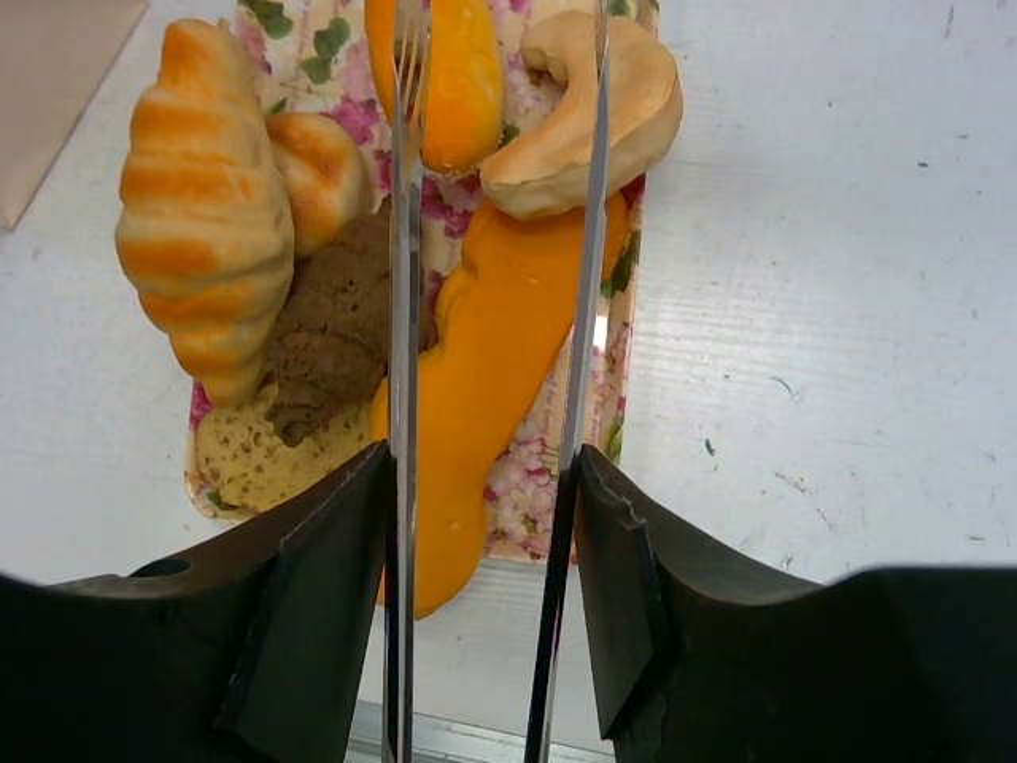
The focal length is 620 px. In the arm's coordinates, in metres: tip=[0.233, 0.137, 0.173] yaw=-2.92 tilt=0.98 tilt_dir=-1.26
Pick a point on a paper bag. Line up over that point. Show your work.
Paper bag: at (61, 46)
Spot straight below the gripper: (541, 451)
Offset right in the picture ≈ -0.238 m
Offset up in the picture ≈ 0.200 m
Picture right, in the arm's axes = (cos(yaw), sin(yaw)) = (cos(-2.92), sin(-2.92)) = (-0.976, -0.220)
Picture up, in the arm's axes = (-sin(yaw), cos(yaw)) = (0.220, -0.976)
Move = offset right × picture right + offset up × picture up = -0.238 × (-0.976, -0.220) + 0.200 × (0.220, -0.976) = (0.276, -0.143) m
Target = tip + move = (0.233, 0.137) + (0.276, -0.143) = (0.509, -0.006) m
Length of the move = √(0.276² + (-0.143)²) = 0.311 m
Already lined up (within 0.02 m)? 0.311 ≥ 0.02, so no
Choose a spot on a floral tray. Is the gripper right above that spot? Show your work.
Floral tray: at (305, 46)
Spot straight below the gripper: (541, 451)
Offset right in the picture ≈ -0.125 m
Offset up in the picture ≈ 0.212 m
Picture right, in the arm's axes = (cos(yaw), sin(yaw)) = (cos(-2.92), sin(-2.92)) = (-0.976, -0.220)
Picture up, in the arm's axes = (-sin(yaw), cos(yaw)) = (0.220, -0.976)
Move = offset right × picture right + offset up × picture up = -0.125 × (-0.976, -0.220) + 0.212 × (0.220, -0.976) = (0.169, -0.179) m
Target = tip + move = (0.233, 0.137) + (0.169, -0.179) = (0.402, -0.042) m
Length of the move = √(0.169² + (-0.179)²) = 0.246 m
Lined up (within 0.02 m)? 0.246 ≥ 0.02, so no
